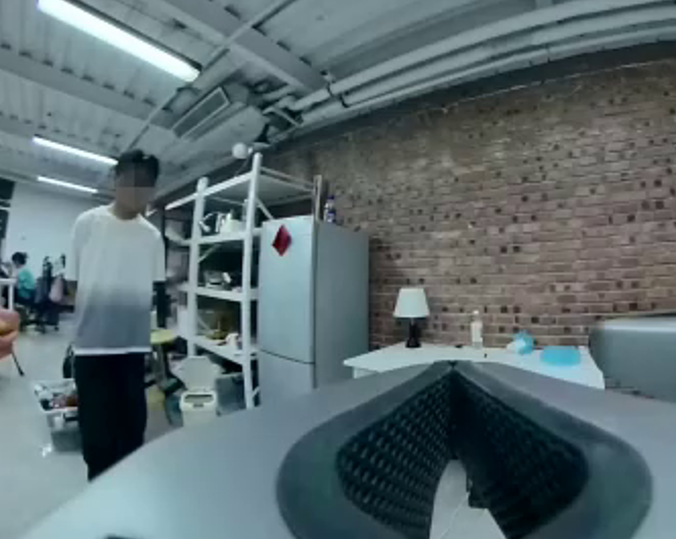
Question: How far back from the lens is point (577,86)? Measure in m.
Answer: 1.20 meters

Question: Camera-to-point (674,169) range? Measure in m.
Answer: 0.87 meters

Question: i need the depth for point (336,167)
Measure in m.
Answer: 2.53 meters

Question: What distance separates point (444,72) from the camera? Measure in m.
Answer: 1.63 meters

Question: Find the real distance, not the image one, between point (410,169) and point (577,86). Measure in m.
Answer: 1.24 meters

